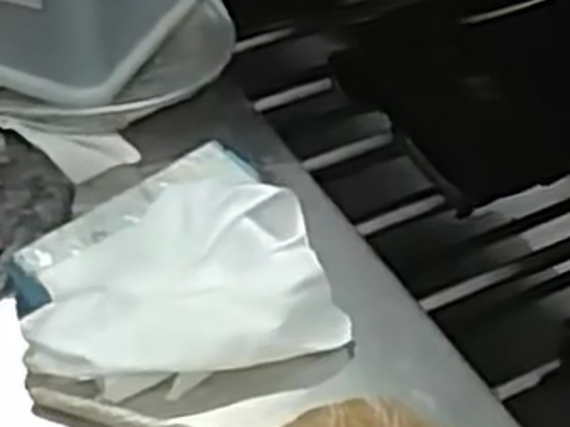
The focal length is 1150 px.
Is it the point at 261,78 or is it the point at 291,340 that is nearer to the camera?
the point at 291,340

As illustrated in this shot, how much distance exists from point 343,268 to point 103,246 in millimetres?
125

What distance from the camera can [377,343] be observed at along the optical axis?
0.563 m

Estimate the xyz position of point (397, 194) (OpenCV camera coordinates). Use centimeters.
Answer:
(6.9, -1.2, 70.5)

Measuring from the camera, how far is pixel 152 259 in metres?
0.557

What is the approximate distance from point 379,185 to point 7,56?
9.30 inches

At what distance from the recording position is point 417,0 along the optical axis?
29.61 inches

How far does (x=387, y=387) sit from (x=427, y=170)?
0.628 ft

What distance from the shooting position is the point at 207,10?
0.739 meters

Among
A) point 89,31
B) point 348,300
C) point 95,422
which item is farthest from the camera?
point 89,31

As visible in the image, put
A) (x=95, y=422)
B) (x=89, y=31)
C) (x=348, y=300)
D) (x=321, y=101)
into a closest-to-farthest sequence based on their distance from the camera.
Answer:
1. (x=95, y=422)
2. (x=348, y=300)
3. (x=89, y=31)
4. (x=321, y=101)

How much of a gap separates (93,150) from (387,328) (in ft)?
0.628

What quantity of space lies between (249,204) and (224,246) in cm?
2.6

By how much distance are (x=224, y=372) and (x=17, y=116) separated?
0.647ft

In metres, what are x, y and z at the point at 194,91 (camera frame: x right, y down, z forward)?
(-0.053, -0.071, 0.662)

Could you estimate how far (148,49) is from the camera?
0.679 metres

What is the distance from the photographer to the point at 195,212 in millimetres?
573

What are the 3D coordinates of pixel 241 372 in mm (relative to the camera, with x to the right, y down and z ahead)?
(-21, 74, 545)

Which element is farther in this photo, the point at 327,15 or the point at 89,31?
the point at 327,15

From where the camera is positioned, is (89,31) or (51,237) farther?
(89,31)

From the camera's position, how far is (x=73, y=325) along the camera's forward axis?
0.521 m

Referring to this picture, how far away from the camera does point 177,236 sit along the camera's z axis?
22.30 inches

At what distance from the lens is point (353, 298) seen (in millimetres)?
578
